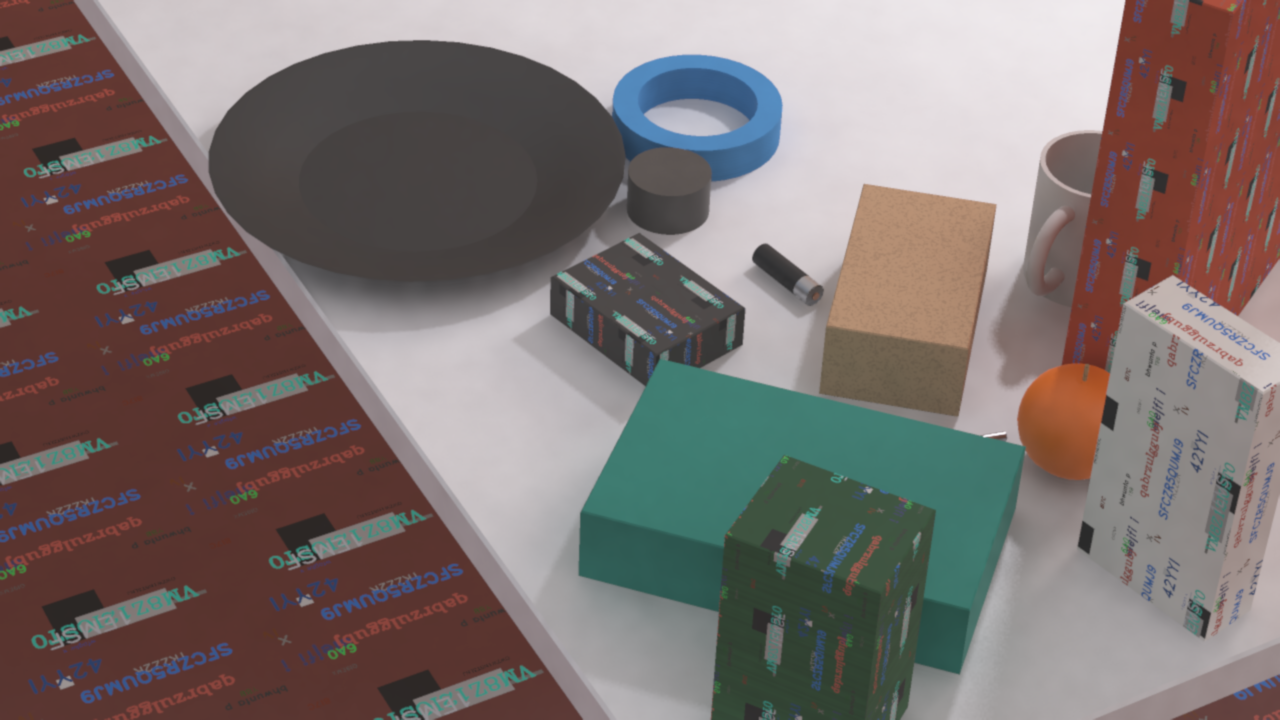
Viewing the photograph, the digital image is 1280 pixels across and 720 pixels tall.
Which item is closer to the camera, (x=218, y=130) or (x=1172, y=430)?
(x=1172, y=430)

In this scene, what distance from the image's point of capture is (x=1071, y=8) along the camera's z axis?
187.9cm

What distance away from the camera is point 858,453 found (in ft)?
4.741

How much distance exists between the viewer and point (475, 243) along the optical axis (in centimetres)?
164.3

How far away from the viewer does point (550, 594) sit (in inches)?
55.98

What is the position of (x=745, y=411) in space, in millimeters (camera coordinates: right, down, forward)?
(56, 28, 1468)

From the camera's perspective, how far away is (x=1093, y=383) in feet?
4.845

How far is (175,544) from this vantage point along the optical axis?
2.404 m

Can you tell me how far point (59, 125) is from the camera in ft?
9.469

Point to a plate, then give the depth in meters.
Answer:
(416, 160), 1.707 meters

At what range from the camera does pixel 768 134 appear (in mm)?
1712

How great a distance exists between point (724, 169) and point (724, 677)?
0.469 metres

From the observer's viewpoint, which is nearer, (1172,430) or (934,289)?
(1172,430)

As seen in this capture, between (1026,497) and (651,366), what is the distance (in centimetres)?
22.1

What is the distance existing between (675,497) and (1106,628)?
23.3 cm

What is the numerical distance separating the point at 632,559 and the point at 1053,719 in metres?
0.228

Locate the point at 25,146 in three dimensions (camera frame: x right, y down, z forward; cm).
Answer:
(-63.9, -22.2, 285.5)

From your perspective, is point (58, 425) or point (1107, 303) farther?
point (58, 425)
